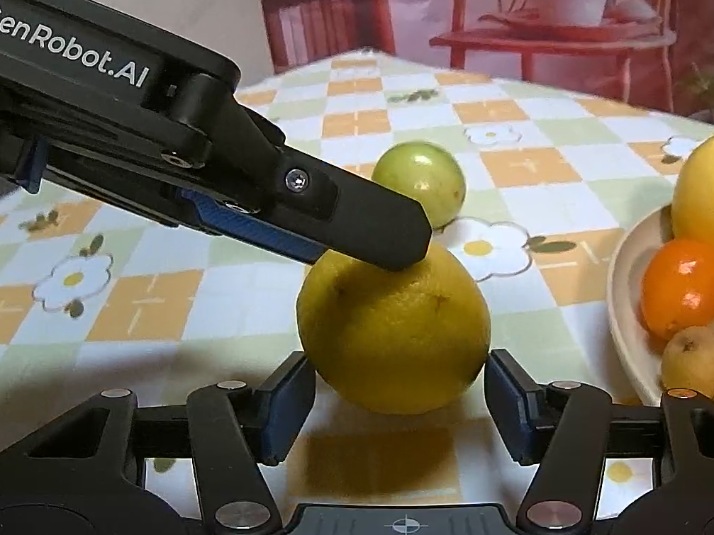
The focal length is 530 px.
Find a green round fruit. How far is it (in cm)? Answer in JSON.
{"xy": [422, 171], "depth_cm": 25.2}
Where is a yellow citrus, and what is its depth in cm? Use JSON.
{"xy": [398, 343], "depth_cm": 12.4}
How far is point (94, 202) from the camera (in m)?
0.351
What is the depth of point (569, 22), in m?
0.825
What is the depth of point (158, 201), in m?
0.154
